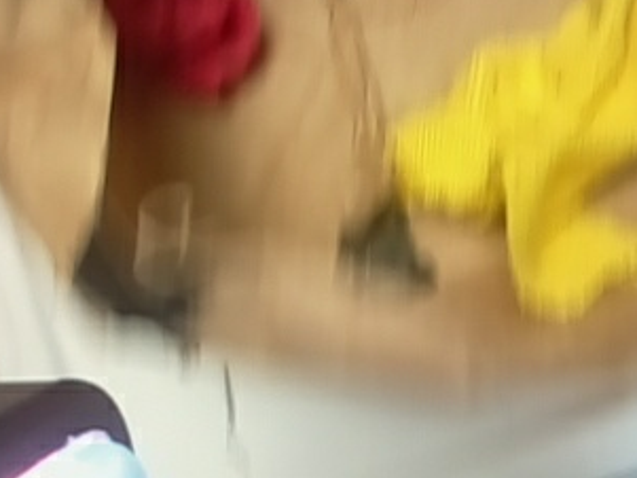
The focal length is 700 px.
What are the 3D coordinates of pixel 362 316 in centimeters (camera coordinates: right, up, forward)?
(0.8, -1.5, 13.5)

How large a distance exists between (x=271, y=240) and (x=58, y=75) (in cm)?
11.1

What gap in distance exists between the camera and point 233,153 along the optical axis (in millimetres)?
259

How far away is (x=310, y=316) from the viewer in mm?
138

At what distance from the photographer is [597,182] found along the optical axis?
0.23 metres

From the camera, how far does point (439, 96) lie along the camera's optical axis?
0.25m

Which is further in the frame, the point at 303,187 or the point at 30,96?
the point at 303,187

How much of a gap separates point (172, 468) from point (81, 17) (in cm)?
17.5

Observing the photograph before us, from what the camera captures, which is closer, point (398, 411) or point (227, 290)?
point (227, 290)

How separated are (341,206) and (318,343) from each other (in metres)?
0.12

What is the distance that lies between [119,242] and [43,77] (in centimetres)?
4.8

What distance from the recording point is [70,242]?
15.1 centimetres

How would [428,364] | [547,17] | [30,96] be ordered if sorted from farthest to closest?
[547,17], [30,96], [428,364]

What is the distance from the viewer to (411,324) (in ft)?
0.44

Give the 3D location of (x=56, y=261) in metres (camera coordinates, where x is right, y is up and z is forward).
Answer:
(-0.056, -0.005, 0.154)

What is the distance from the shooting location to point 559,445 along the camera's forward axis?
0.25 metres

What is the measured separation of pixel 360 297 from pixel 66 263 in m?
0.06

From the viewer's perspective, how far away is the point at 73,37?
164mm

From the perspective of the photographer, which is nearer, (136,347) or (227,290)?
(227,290)

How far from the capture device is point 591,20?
0.23m

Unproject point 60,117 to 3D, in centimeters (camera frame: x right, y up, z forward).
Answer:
(-5.8, 2.7, 16.0)

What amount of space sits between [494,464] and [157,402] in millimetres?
127

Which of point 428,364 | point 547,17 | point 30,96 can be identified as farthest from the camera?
point 547,17
